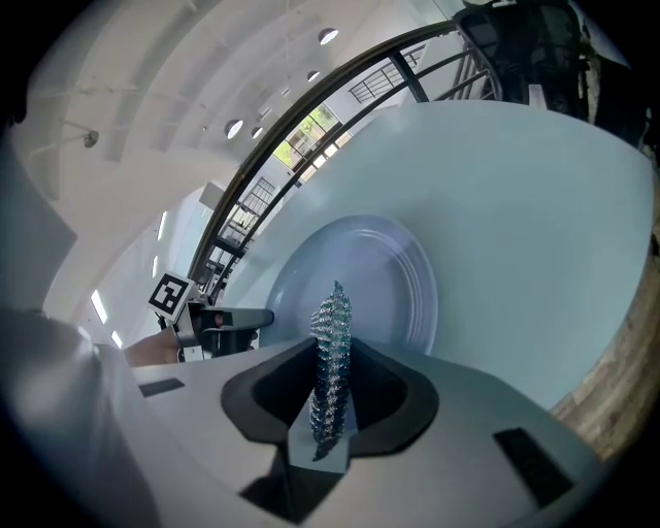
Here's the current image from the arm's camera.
Measured in 3D, the distance from the point at (414, 211) to the point at (193, 205) is 6.30 m.
In this image, the depth of the point at (414, 211) is roughly 0.19 m.
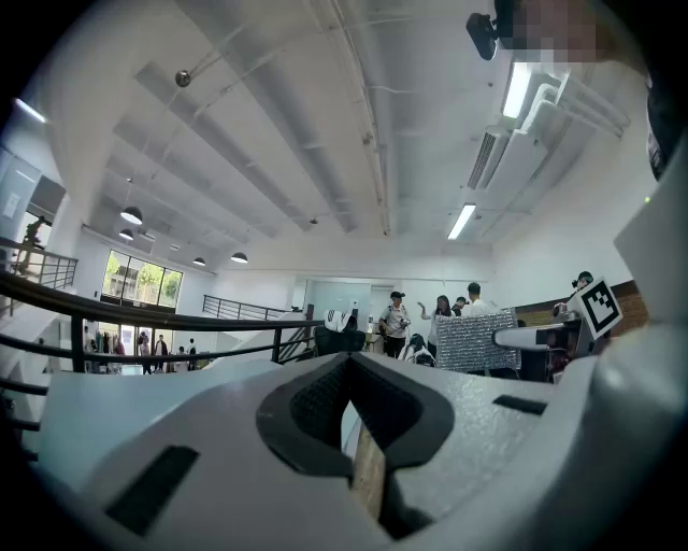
Measured in 3D, the distance from the point at (334, 285) to the point at (285, 246) is 2.19 m.
In this image, the depth of the scrubber near (476, 341) is roughly 0.19 m.
